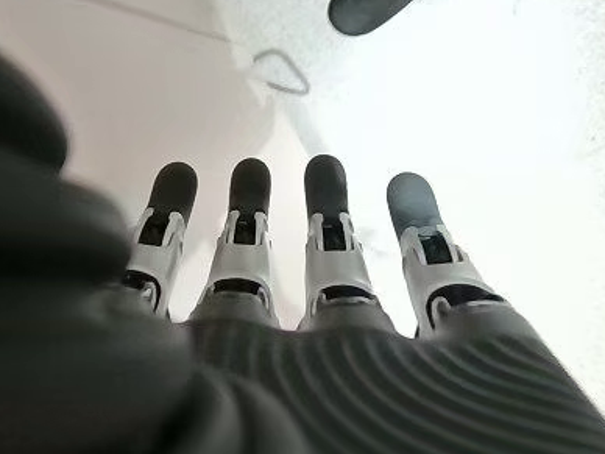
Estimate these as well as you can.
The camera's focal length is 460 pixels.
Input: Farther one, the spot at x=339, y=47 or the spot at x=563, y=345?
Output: Farther: the spot at x=563, y=345
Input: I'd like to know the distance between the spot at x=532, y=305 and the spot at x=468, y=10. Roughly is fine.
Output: 35 centimetres or so.
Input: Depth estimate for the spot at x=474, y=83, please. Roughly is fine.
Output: Somewhere near 52 centimetres.
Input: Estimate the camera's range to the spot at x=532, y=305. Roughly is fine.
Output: It's 60 centimetres away.
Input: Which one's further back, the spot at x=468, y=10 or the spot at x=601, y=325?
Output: I think the spot at x=601, y=325.
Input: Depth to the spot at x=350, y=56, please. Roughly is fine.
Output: Its depth is about 52 centimetres.
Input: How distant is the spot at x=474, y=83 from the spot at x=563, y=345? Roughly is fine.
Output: About 33 centimetres.
